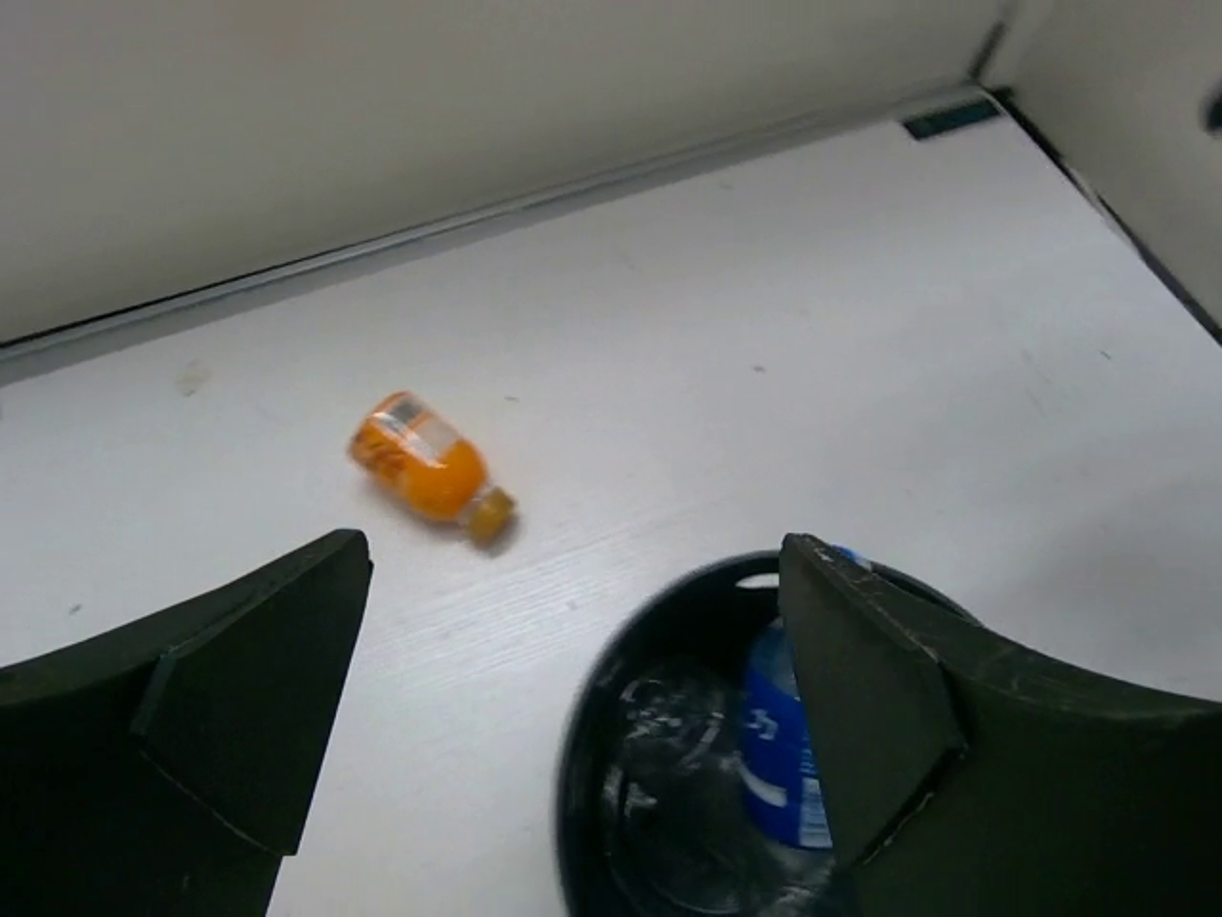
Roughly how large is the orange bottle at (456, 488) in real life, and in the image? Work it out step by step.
Physical size ≈ 12.2 cm
Edge pixels: (369, 415), (504, 528)
Size in pixels = √((504 - 369)² + (528 - 415)²) = 176 px
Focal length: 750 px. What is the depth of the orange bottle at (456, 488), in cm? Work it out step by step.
Distance from the camera = focal length · physical size / size in pixels = 750 · 12.2 / 176 = 52.0 cm
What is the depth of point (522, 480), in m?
0.578
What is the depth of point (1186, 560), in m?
0.558
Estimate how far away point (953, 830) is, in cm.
7.6
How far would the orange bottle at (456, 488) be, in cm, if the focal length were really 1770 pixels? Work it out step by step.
Distance from the camera = focal length · physical size / size in pixels = 1770 · 12.2 / 176 = 122.7 cm
